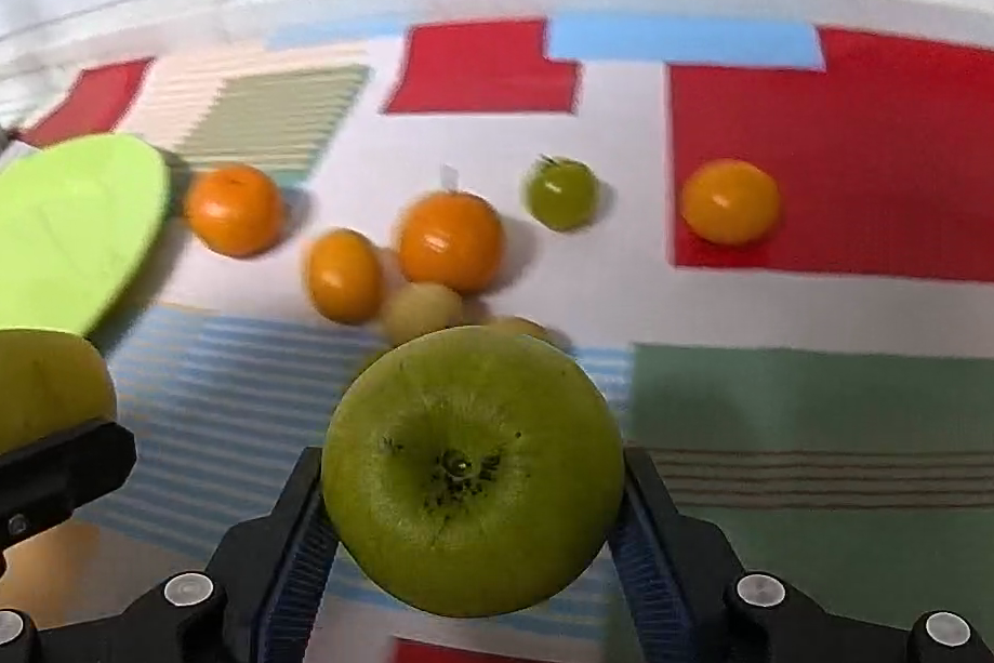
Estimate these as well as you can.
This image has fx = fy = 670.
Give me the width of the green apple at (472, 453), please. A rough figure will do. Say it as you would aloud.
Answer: Two inches
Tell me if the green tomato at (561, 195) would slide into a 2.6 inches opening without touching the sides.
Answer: Yep
